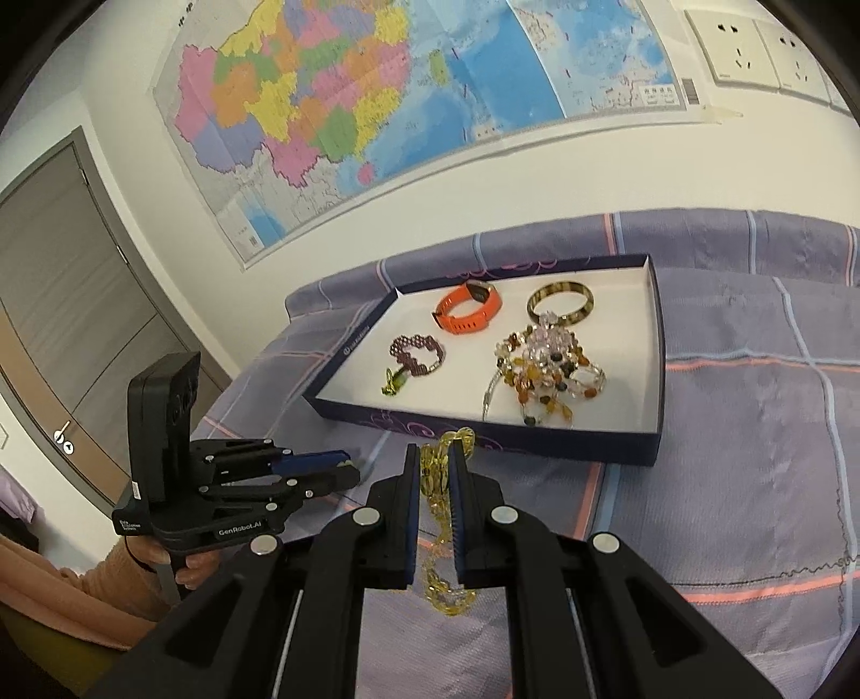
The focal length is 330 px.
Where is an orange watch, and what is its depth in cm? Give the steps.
Position in the image: (482, 292)
Edges: (444, 330), (494, 288)
Apparent size = √((494 − 444)² + (330 − 288)²) = 65 px
True size ≈ 6.4 cm
Depth = focal length × true size / apparent size = 330 × 6.4 / 65 = 32.5 cm
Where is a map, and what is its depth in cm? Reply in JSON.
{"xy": [291, 107], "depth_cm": 34.4}
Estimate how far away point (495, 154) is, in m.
0.310
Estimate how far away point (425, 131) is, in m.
0.318
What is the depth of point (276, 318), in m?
0.830
